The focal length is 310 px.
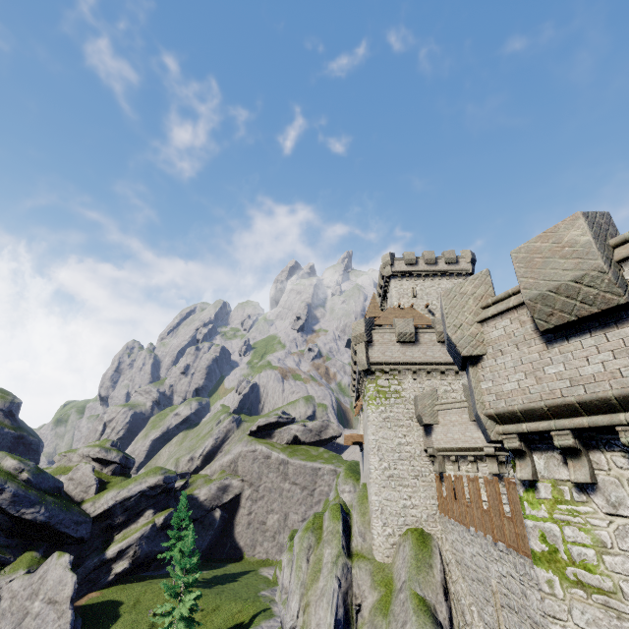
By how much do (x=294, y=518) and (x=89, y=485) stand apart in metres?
30.8

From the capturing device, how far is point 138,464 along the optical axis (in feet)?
244

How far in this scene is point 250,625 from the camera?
3259 centimetres

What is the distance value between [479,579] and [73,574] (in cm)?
4109

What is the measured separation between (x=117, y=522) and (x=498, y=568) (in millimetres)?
49559

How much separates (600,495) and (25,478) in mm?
54157

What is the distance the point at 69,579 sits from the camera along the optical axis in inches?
1284

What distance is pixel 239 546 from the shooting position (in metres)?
53.8

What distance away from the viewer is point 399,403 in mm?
22391

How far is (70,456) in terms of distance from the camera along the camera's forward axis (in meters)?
51.6

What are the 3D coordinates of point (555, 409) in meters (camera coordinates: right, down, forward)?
(4.39, 1.73, 5.73)

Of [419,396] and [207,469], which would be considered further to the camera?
[207,469]

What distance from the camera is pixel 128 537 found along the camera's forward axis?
41875mm

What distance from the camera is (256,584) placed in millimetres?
42219

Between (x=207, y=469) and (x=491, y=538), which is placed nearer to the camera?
(x=491, y=538)

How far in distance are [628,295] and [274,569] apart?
59.5 metres

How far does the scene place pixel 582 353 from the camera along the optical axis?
5520 millimetres

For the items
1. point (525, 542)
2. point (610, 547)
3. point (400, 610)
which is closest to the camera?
point (610, 547)

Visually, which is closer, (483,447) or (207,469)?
(483,447)

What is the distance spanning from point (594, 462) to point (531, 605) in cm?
784

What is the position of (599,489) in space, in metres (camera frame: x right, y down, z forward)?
(4.81, 2.97, 5.32)

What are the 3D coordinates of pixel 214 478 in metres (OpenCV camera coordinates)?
(-18.66, 30.62, 58.84)

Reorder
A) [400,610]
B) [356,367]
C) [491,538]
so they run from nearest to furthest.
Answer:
1. [491,538]
2. [400,610]
3. [356,367]
